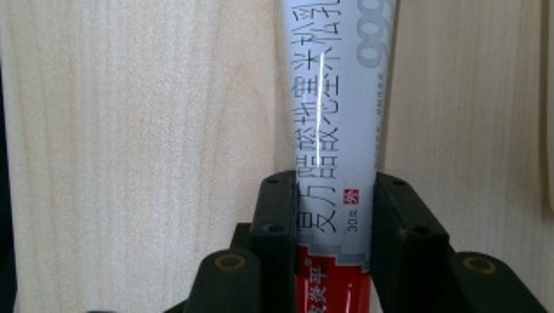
The distance from the camera to pixel (394, 299) comes out to 7 cm.
The tube at pixel (340, 129) lies at a distance from pixel (514, 141) of about 6 cm.
With the tube at pixel (340, 129) set to zero depth, pixel (202, 13) sits at 3 cm.
In camera coordinates, pixel (485, 287) has a depth of 6 cm.
